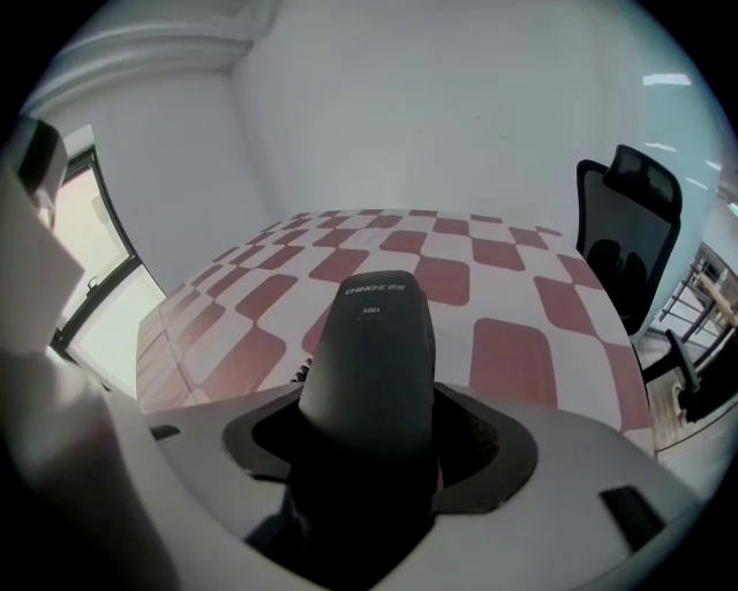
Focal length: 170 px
How far from the camera would you say the spot at <238, 338> is?
6in.
If you measured from the camera, would the spot at <307, 333> or the spot at <366, 146> be closer?
The spot at <307, 333>.
Checking: how far is the spot at <250, 282> from my camera right now?
10in.
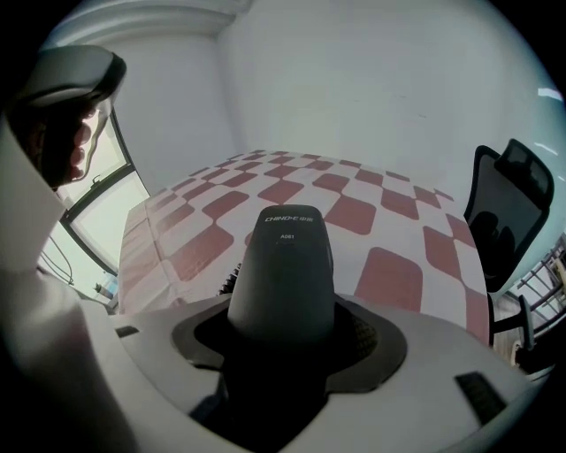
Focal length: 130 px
How far from the camera would you say the black telephone handset at pixel <284, 265> is?
3in.
If you measured from the camera, would the spot at <187, 253> or the spot at <321, 317> be closer?
The spot at <321, 317>.
Checking: how far is the spot at <266, 147> from my camera right now?
22in.
